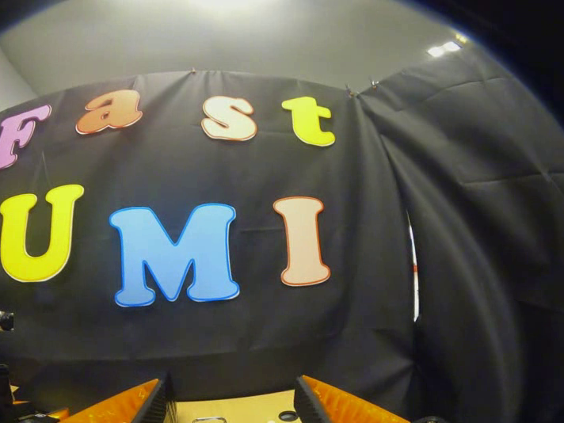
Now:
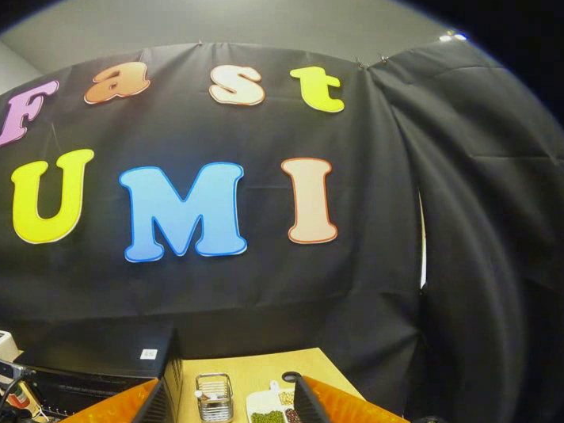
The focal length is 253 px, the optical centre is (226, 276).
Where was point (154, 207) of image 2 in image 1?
[144, 250]
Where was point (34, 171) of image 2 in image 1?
[23, 204]
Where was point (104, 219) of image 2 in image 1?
[94, 260]
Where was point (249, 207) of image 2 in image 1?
[241, 250]
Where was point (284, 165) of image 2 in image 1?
[276, 205]
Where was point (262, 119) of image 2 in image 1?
[254, 155]
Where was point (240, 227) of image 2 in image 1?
[232, 271]
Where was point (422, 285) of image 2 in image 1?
[416, 318]
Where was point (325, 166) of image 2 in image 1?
[317, 205]
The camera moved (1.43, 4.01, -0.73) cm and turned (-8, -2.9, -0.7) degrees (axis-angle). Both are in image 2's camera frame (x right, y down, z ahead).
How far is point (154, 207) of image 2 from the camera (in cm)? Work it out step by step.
Match in image 1: (144, 250)
Lens distortion: too large to triangulate
Depth by eye ≈ 64.5 cm
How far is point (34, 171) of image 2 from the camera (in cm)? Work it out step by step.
Match in image 1: (23, 204)
Lens distortion: too large to triangulate
Depth by eye ≈ 56.2 cm
